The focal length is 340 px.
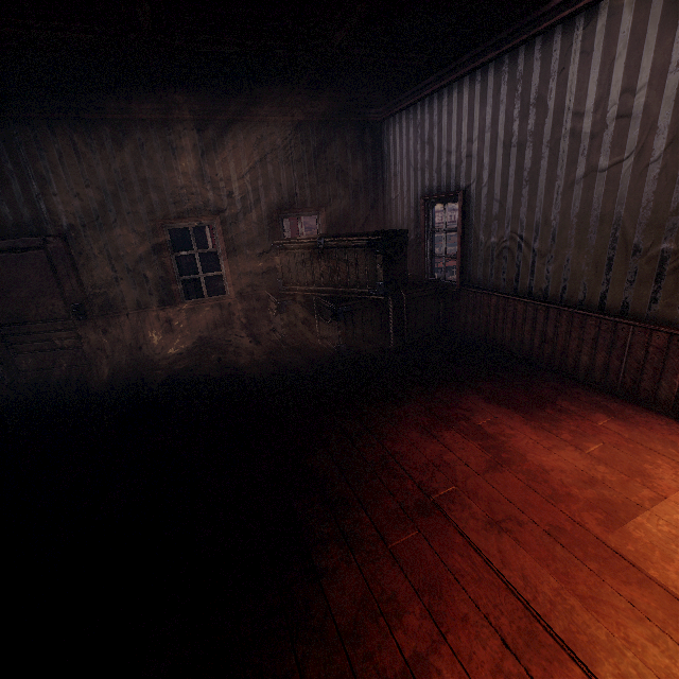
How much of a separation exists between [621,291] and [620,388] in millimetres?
1053

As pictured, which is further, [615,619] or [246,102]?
[246,102]

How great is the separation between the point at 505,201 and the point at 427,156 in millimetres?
1891

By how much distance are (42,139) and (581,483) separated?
7.72 m

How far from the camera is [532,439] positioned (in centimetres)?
316

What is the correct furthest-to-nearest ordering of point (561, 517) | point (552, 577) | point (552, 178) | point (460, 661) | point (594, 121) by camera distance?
point (552, 178) > point (594, 121) > point (561, 517) > point (552, 577) > point (460, 661)

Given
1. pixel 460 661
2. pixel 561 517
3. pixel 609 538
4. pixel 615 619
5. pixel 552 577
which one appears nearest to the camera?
pixel 460 661

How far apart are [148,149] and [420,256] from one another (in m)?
4.95

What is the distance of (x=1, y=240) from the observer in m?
4.78

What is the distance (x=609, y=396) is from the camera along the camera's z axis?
3.71m

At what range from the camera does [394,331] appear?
5.54m

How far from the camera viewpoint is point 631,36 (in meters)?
3.01

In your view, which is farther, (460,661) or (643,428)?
(643,428)

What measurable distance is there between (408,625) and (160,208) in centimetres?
637

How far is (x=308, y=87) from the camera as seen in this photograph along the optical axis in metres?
5.13

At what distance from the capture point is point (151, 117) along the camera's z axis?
207 inches

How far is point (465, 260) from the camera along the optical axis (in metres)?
5.43

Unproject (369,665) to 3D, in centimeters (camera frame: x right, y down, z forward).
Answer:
(15, 162, 168)

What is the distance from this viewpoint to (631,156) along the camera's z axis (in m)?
3.19

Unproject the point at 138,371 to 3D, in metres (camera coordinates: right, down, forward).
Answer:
(-3.28, 0.53, 5.54)

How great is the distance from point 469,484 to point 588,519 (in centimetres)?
78

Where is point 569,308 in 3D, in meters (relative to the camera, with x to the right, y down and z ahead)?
(2.71, -0.37, 4.00)

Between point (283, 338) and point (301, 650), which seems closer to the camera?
point (301, 650)
